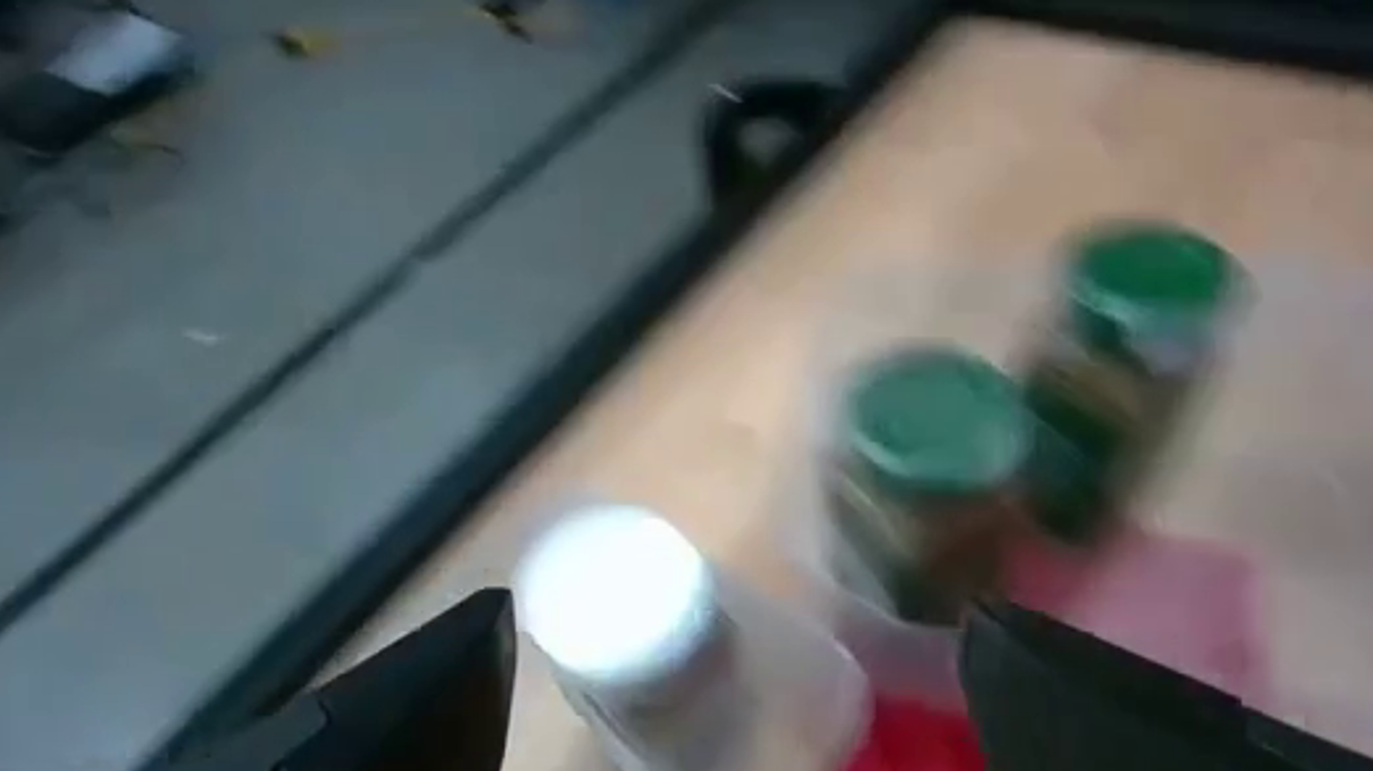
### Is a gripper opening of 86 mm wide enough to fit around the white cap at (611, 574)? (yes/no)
Yes.

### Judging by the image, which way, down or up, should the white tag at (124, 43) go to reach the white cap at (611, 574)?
Down.

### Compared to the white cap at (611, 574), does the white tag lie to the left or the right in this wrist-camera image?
Left.

